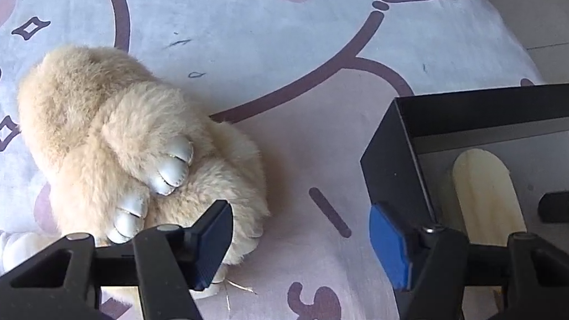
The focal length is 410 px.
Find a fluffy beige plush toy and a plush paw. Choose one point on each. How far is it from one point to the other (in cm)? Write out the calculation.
Fluffy beige plush toy: at (128, 155), depth ≈ 16.8 cm
Plush paw: at (171, 170), depth ≈ 17.4 cm
Offset across the image ≈ 1.9 cm
Depth offset = 17.4 - 16.8 = 0.6 cm
Distance = √(offset across the image² + depth offset²) = √(1.9² + 0.6²) = 2.0 cm
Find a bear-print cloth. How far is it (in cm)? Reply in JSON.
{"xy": [300, 10], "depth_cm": 32.5}
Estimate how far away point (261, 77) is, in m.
0.284
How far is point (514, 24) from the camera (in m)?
0.636
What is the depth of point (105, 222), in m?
0.165
